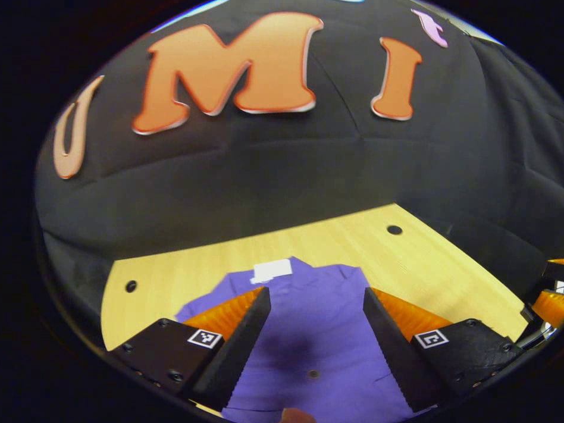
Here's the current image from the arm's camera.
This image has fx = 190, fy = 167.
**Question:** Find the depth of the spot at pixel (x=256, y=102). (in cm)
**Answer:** 32.1

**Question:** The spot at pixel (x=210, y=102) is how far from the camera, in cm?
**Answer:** 29.9

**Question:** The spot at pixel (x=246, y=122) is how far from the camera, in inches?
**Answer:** 13.8

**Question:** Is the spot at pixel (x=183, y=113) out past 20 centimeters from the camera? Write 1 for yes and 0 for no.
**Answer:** 1

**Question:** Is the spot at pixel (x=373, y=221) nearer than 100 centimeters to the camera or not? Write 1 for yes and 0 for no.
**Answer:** 1

